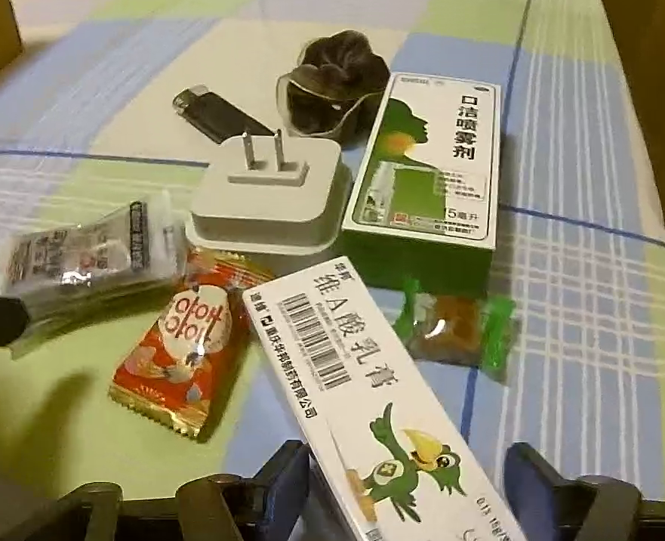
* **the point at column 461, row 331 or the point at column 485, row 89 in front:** The point at column 461, row 331.
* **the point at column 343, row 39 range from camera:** 11.3 inches.
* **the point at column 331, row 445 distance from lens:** 5.9 inches.
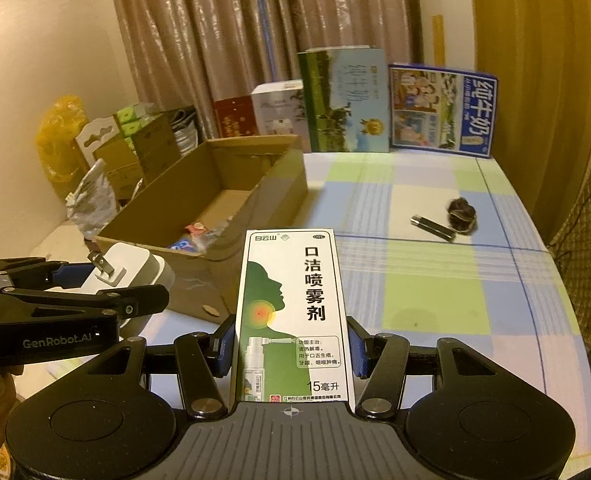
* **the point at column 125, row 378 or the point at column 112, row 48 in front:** The point at column 125, row 378.
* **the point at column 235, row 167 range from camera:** 23.7 inches.
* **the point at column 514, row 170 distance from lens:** 28.0 inches.
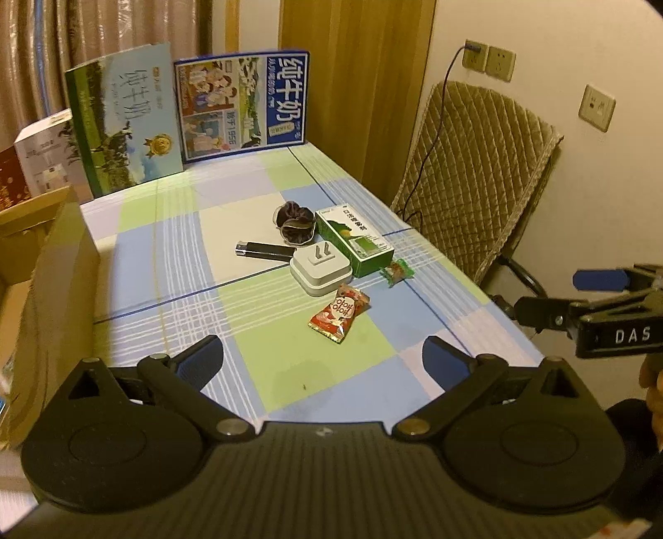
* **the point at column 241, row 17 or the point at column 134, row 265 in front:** The point at column 134, row 265.
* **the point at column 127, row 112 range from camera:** 16.8 inches.
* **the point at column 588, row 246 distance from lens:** 22.3 inches.
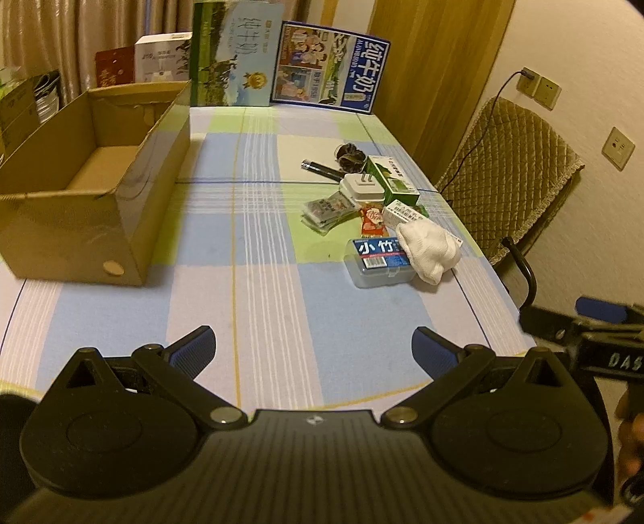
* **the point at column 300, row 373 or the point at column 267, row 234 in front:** The point at column 300, row 373.
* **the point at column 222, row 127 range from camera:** 22.6 inches.
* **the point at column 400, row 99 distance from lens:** 33.7 inches.
